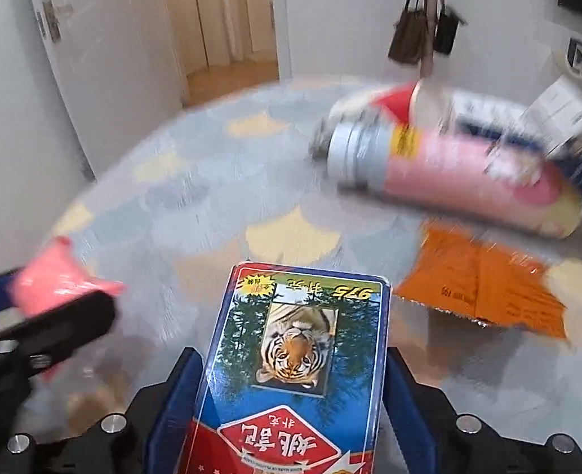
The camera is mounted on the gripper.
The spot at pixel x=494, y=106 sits 253 millimeters from the camera.
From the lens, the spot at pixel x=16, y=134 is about 992 millimeters away.
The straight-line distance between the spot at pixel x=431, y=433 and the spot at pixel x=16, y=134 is 1509 millimeters.
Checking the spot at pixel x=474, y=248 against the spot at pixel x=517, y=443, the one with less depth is the spot at pixel x=517, y=443.
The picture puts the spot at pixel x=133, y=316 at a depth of 180 millimeters.
